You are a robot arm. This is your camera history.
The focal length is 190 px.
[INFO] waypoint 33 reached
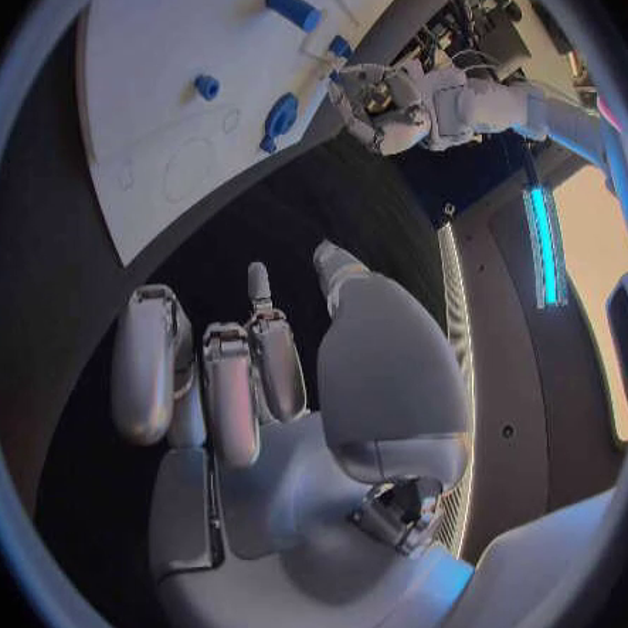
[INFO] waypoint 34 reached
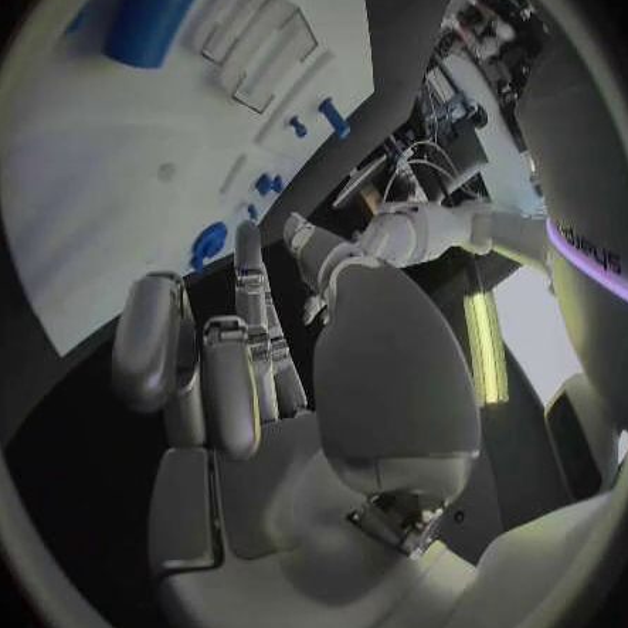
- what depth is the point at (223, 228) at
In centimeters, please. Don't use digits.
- twenty-six centimetres
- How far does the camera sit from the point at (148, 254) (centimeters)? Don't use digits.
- seventeen centimetres
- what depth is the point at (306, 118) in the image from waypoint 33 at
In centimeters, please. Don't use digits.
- thirty-one centimetres
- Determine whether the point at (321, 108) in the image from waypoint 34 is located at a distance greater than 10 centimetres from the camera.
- yes
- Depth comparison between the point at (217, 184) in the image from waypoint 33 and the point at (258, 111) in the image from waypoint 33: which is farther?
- the point at (217, 184) in the image from waypoint 33
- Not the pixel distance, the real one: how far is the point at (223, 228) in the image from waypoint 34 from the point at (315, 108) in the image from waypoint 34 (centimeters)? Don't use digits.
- nineteen centimetres
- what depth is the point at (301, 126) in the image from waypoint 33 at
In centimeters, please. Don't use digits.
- thirty-two centimetres
